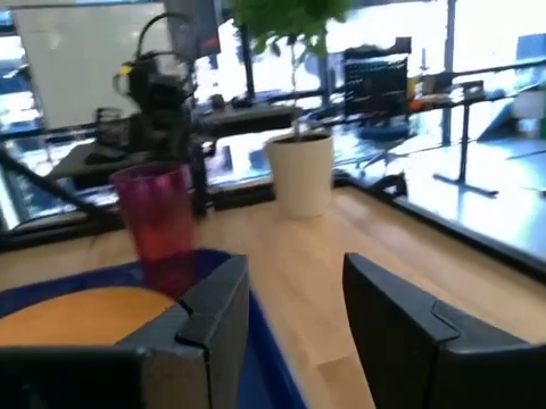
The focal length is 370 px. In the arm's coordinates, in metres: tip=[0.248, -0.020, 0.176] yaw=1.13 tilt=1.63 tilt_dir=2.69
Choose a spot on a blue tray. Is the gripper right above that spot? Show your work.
Blue tray: pixel (270, 391)
Spot straight below the gripper: below the picture
Offset right in the picture ≈ -0.027 m
Offset up in the picture ≈ 0.153 m
Picture right, in the arm's axes = (cos(yaw), sin(yaw)) = (cos(1.13), sin(1.13)) = (0.427, 0.904)
Picture up, in the arm's axes = (-sin(yaw), cos(yaw)) = (-0.904, 0.427)
Move = offset right · picture right + offset up · picture up = -0.027 · (0.427, 0.904) + 0.153 · (-0.904, 0.427) = (-0.150, 0.041) m
Target = tip + move = (0.248, -0.020) + (-0.150, 0.041) = (0.098, 0.021) m
Distance to move = √((-0.150)² + 0.041²) = 0.156 m
Lined up (within 0.02 m)? 0.156 ≥ 0.02, so no
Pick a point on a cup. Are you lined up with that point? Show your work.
Cup: pixel (150, 185)
Spot straight below the gripper: below the picture
Offset right in the picture ≈ -0.143 m
Offset up in the picture ≈ 0.306 m
Picture right, in the arm's axes = (cos(yaw), sin(yaw)) = (cos(1.13), sin(1.13)) = (0.427, 0.904)
Picture up, in the arm's axes = (-sin(yaw), cos(yaw)) = (-0.904, 0.427)
Move = offset right · picture right + offset up · picture up = -0.143 · (0.427, 0.904) + 0.306 · (-0.904, 0.427) = (-0.338, 0.001) m
Target = tip + move = (0.248, -0.020) + (-0.338, 0.001) = (-0.090, -0.019) m
Distance to move = √((-0.338)² + 0.001²) = 0.338 m
Lined up (within 0.02 m)? 0.338 ≥ 0.02, so no
